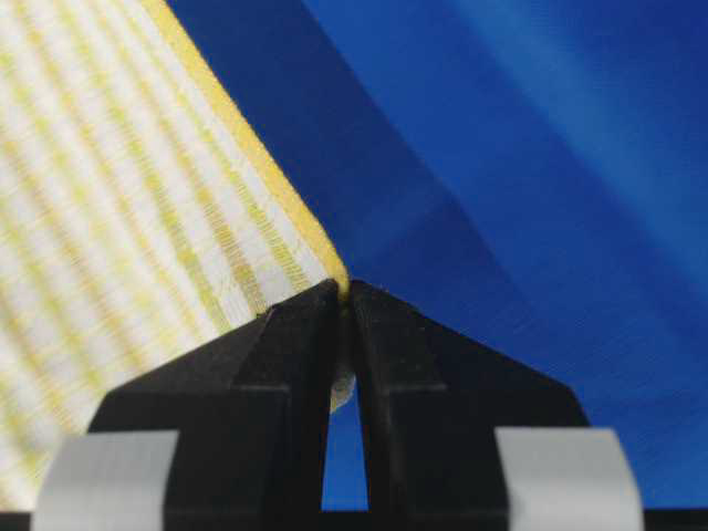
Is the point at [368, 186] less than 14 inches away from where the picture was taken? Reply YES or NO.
YES.
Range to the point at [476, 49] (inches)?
Approximately 9.2 inches.
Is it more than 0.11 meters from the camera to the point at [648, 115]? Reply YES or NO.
YES.
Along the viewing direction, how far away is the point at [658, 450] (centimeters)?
Approximately 20.1 centimeters.
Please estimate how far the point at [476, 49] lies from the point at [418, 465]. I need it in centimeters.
Approximately 18.9 centimeters.
